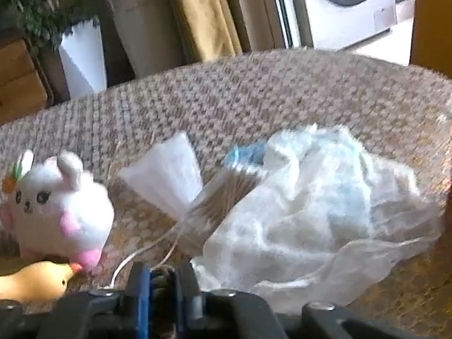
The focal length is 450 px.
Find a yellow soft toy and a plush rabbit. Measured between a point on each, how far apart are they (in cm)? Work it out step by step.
Yellow soft toy: at (39, 279), depth ≈ 27.3 cm
Plush rabbit: at (56, 212), depth ≈ 37.1 cm
Gap across the image ≈ 3.6 cm
Depth gap = 37.1 - 27.3 = 9.8 cm
Straight-line distance = sqrt(gap across the image^2 + depth gap^2) = sqrt(3.6^2 + 9.8^2) = 10.4 cm
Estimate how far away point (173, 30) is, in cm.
185.5
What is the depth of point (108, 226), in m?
0.401
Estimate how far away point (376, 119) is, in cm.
46.4
